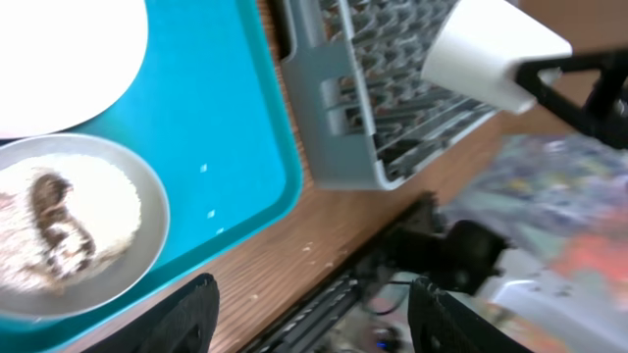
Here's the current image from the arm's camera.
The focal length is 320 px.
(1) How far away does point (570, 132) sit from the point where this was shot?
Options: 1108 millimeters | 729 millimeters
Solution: 729 millimeters
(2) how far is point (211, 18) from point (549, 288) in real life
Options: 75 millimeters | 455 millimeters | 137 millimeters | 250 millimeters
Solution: 455 millimeters
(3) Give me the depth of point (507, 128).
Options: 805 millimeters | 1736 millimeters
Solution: 805 millimeters
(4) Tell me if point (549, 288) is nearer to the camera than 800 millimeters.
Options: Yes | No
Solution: Yes
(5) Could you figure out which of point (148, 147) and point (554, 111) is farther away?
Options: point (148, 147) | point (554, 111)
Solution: point (148, 147)
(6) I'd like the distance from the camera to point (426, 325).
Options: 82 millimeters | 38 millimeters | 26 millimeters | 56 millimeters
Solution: 82 millimeters
